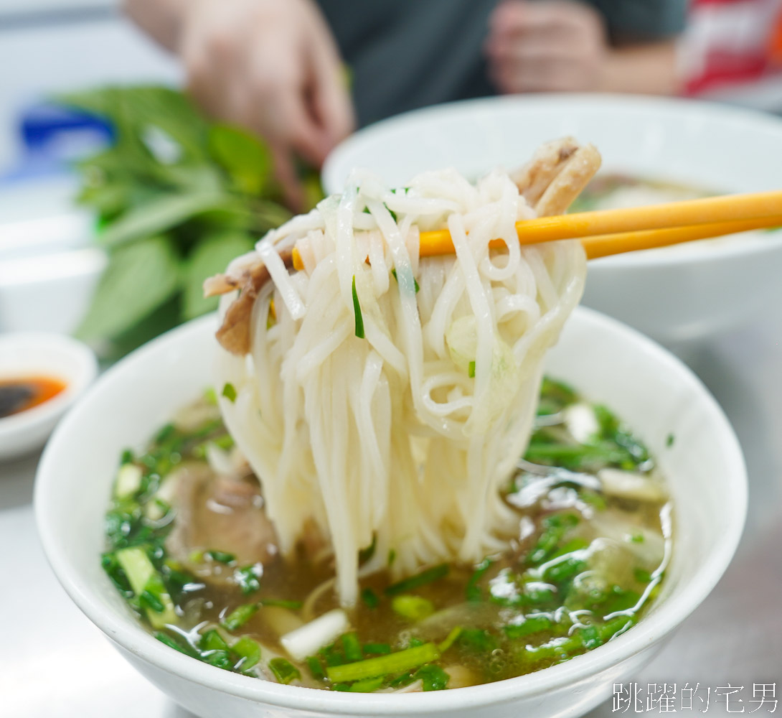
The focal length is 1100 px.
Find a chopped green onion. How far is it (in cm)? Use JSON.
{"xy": [384, 664], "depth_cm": 26.8}
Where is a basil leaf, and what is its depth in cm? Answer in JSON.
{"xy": [159, 215], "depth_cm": 45.6}
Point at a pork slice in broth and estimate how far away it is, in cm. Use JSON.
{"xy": [219, 523], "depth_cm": 31.9}
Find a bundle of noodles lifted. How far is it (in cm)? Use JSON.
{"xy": [399, 361], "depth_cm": 26.7}
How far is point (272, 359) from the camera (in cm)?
28.0
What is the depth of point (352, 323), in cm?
26.3
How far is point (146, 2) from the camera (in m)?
0.609
